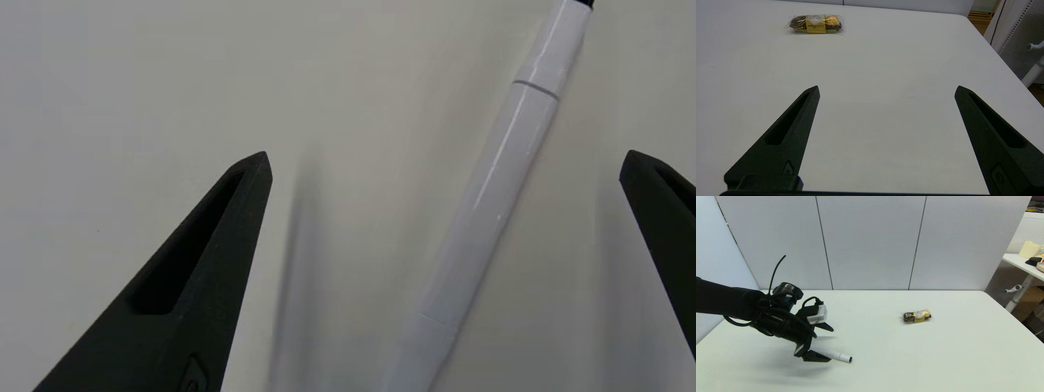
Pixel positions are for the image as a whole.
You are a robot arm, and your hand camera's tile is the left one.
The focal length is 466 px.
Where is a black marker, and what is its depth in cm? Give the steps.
Pixel: (497, 196)
Endpoints: (462, 198), (508, 219)
Span in pixels = sqrt((508 - 462)^2 + (219 - 198)^2) = 51 px
Actual span ≈ 1.6 cm
Distance = focal length * actual span / span in pixels = 466 * 1.6 / 51 = 14.6 cm
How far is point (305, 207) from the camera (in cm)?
16.0
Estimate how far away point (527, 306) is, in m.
0.155
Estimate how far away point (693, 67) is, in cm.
15.8
